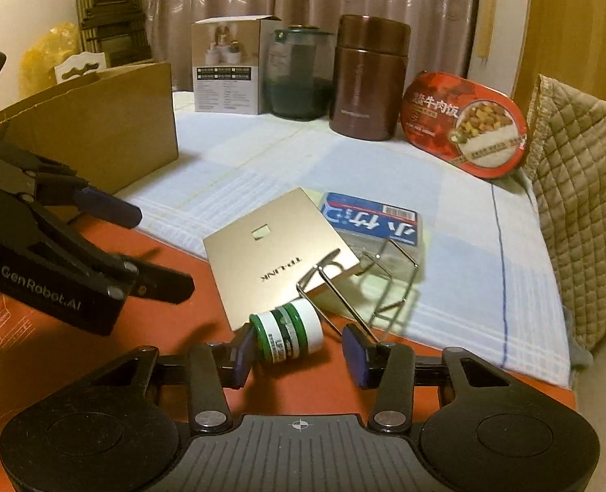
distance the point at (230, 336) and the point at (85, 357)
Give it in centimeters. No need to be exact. approximately 10 cm
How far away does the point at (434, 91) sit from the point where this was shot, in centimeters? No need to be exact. approximately 39 cm
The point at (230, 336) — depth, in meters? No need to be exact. approximately 0.18 m
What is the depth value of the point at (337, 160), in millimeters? approximately 377 mm
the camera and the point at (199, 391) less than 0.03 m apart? no
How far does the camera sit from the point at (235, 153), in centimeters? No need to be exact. approximately 38 cm
